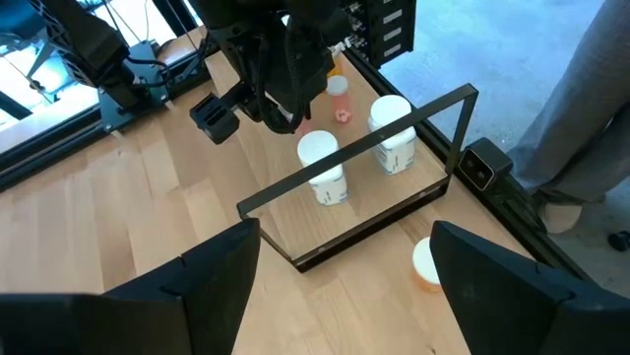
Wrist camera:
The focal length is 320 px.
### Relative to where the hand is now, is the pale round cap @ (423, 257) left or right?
Right

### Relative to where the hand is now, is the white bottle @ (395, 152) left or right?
Right

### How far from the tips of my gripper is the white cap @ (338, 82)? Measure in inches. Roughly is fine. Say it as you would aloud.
Twelve inches

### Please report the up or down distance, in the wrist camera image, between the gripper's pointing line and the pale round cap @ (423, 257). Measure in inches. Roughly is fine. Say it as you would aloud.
Down five inches

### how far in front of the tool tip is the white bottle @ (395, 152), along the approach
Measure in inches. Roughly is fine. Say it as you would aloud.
Nine inches

